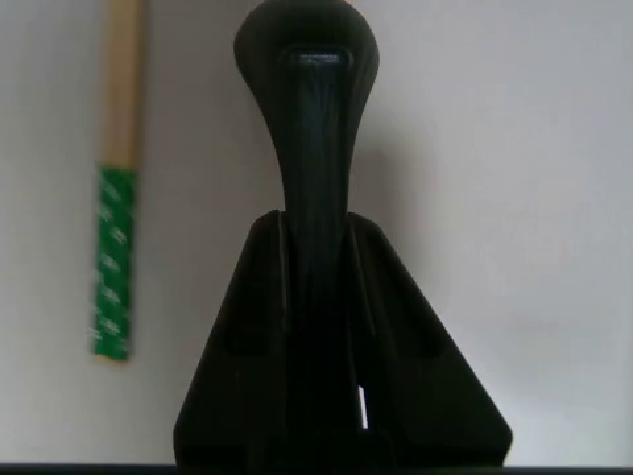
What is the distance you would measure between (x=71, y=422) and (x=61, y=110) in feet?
0.441

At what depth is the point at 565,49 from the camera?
0.178 meters

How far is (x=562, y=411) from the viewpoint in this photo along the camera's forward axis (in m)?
0.191

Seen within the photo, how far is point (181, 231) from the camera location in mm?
178

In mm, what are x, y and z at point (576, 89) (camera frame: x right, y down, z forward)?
(103, -59, 180)

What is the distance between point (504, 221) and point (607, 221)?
0.132 feet

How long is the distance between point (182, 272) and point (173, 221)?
22 mm

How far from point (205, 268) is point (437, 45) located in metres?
0.130

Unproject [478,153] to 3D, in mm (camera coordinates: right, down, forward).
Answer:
(66, -34, 183)

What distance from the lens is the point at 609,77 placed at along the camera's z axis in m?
0.179

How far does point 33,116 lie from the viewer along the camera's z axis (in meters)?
0.169

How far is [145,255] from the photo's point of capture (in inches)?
6.97

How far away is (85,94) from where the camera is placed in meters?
0.171

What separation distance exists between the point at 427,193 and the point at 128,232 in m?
0.125

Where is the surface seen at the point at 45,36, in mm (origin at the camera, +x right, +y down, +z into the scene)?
(-110, -81, 165)

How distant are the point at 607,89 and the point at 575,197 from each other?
0.044 meters

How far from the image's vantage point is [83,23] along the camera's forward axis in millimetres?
165

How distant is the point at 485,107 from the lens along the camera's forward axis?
18.0cm
